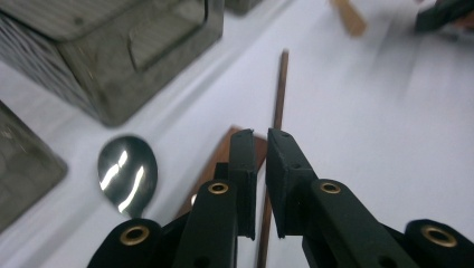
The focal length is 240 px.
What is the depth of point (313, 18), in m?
0.292
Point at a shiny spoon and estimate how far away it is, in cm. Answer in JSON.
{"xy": [128, 169], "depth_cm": 15.1}
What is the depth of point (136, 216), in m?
0.145
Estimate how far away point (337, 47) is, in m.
0.263
